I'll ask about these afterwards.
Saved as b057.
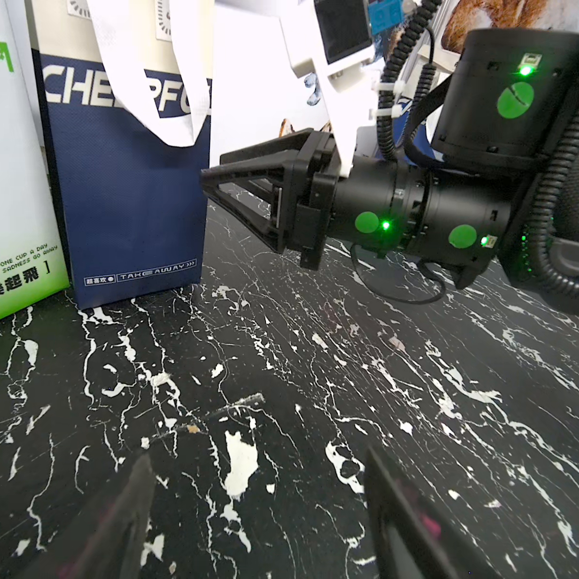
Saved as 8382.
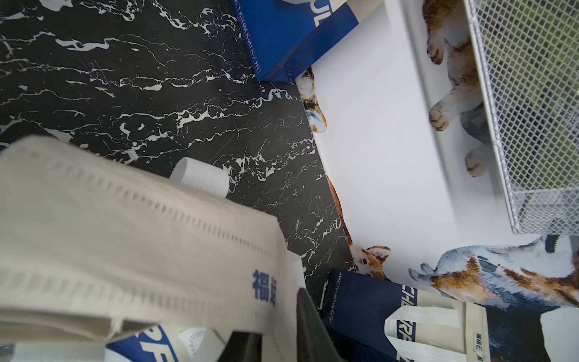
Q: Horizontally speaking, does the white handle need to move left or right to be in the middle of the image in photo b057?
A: right
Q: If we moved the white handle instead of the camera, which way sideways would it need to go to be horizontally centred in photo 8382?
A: left
